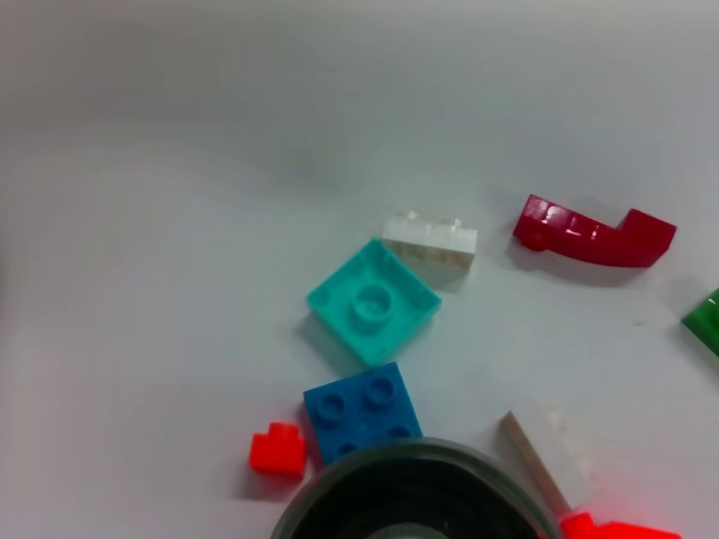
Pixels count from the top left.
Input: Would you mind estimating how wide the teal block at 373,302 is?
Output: Maybe 1.2 inches.
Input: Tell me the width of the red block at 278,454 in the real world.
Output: roughly 0.6 inches
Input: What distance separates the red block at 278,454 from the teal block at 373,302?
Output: Straight line: 2.2 inches.
